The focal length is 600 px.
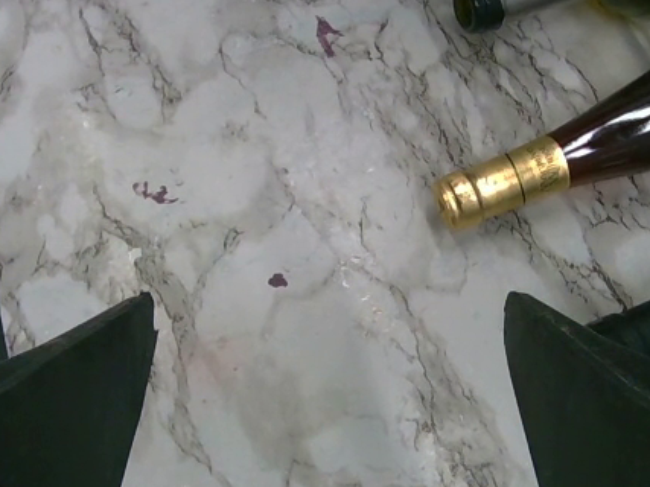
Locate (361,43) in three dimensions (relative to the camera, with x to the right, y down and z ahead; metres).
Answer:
(0.022, -0.117, 0.346)

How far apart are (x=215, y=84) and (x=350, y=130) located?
0.268 feet

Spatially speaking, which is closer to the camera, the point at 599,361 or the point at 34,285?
the point at 599,361

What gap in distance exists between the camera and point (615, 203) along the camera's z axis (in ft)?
1.05

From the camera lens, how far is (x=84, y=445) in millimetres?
113

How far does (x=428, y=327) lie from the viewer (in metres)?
0.31

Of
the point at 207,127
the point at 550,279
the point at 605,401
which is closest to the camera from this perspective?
the point at 605,401

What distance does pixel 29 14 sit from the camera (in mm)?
353

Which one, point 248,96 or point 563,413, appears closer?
point 563,413

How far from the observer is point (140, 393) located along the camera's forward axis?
143mm

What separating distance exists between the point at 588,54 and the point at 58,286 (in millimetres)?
324

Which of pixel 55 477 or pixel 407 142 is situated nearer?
pixel 55 477

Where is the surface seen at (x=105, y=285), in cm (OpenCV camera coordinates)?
(-11.3, 2.1, 31.3)

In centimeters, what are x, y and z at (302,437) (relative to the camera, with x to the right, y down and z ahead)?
(-1.1, 9.5, 29.4)

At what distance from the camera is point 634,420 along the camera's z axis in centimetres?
7.9

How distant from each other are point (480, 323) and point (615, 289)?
76mm

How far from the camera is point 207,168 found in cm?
32.8

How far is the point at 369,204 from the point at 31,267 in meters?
0.18

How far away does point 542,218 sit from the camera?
32.0 centimetres

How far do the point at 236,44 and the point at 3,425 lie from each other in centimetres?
29.4

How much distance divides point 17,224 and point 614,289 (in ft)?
1.04

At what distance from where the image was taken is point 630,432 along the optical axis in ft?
0.26

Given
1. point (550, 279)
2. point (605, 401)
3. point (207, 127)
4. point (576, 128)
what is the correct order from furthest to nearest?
point (207, 127), point (550, 279), point (576, 128), point (605, 401)
